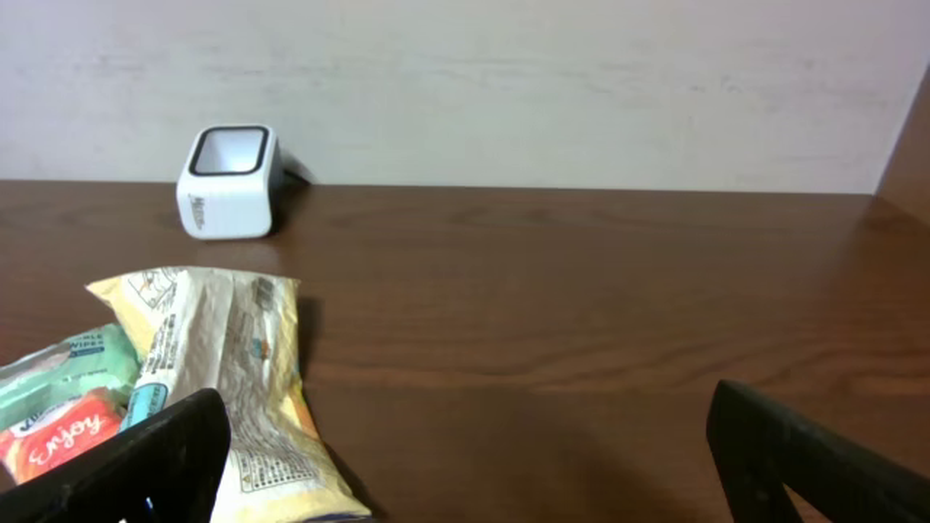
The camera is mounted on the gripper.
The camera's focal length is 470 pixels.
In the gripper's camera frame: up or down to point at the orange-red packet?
down

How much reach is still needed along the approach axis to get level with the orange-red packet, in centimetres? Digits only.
10.1

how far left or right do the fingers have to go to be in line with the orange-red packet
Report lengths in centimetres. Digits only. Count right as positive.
-20.5

